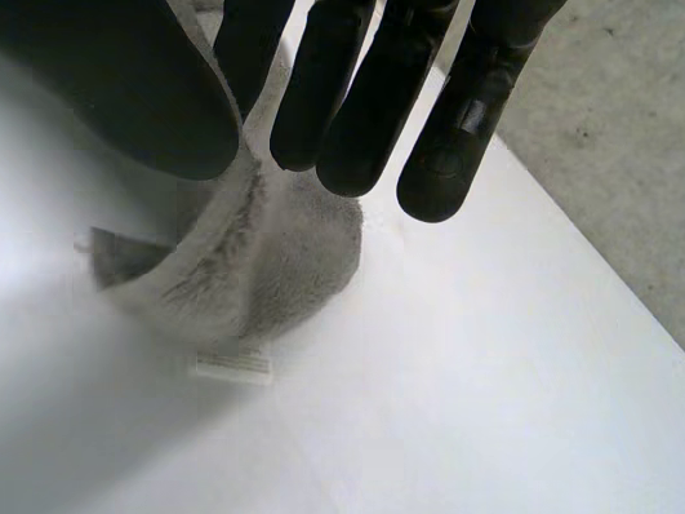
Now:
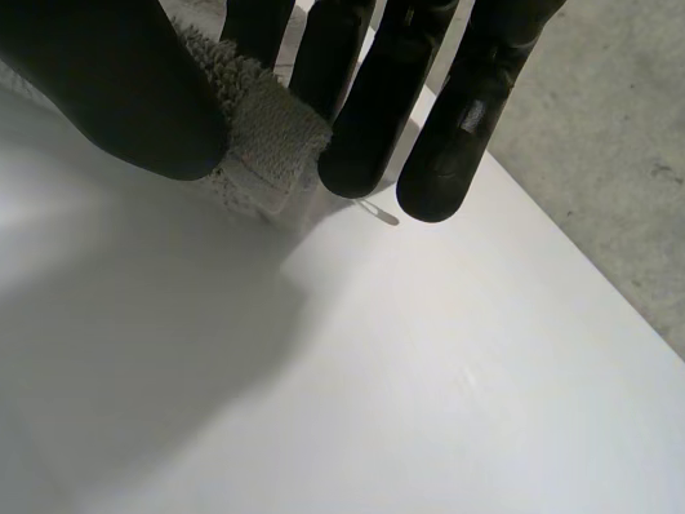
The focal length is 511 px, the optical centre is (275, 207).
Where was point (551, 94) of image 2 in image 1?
[638, 182]
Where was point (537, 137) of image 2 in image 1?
[622, 218]
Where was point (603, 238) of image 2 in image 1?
[681, 313]
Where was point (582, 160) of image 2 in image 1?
[665, 243]
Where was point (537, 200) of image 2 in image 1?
[619, 273]
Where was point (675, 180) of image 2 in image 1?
out of view
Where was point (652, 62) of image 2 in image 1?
out of view
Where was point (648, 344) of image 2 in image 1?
out of view
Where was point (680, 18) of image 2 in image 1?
out of view
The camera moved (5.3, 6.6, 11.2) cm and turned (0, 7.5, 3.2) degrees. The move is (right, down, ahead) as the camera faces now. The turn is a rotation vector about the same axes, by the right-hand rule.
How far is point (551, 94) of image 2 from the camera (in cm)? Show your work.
In image 1: (638, 182)
Lens distortion: small
With the camera's turn undone = (638, 182) rotated by (0, -7.5, -3.2) degrees = (544, 167)
Parallax in y = 167 - 94 = 73 px
Pixels from centre = 167 - 207 = -40 px
Depth = (focal length * move down - pixels from centre * move ahead) / parallax = (511 * 6.6 - (-40) * 11.2) / 73 = (3372.6 - (-448)) / 73 = 3820.6 / 73 = 52.3 cm
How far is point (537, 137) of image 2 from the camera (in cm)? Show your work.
In image 1: (622, 218)
Lens distortion: small
With the camera's turn undone = (622, 218) rotated by (0, -7.5, -3.2) degrees = (532, 201)
Parallax in y = 201 - 137 = 64 px
Pixels from centre = 201 - 207 = -6 px
Depth = (focal length * move down - pixels from centre * move ahead) / parallax = (511 * 6.6 - (-6) * 11.2) / 64 = (3372.6 - (-67.2)) / 64 = 3439.8 / 64 = 53.7 cm
